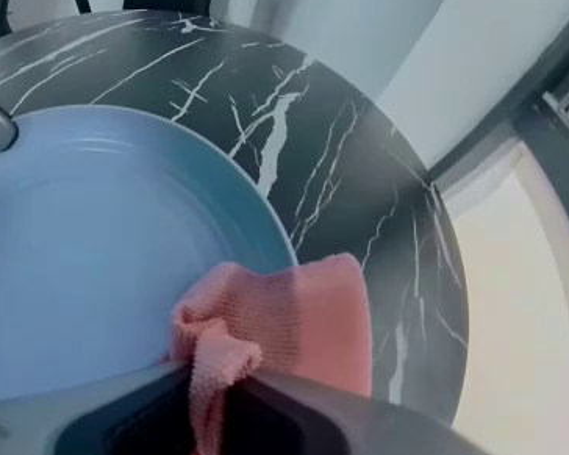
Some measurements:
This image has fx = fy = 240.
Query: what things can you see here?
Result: a light blue plate, a pink cloth, a dark marbled round table and part of a gripper.
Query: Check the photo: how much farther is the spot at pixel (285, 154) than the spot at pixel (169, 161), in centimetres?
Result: 7.8cm
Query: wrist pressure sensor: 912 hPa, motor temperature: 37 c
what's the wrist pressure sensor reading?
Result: 912 hPa
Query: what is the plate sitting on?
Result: the plate is on the dark marbled table.
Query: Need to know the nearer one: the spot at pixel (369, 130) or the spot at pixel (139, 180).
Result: the spot at pixel (139, 180)
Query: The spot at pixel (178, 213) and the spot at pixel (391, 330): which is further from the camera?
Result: the spot at pixel (391, 330)
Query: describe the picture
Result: a gripper holds a pink cloth at the edge of a light blue plate on a round, dark table with white marble veins.
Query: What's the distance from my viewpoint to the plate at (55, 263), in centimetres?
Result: 8.5cm
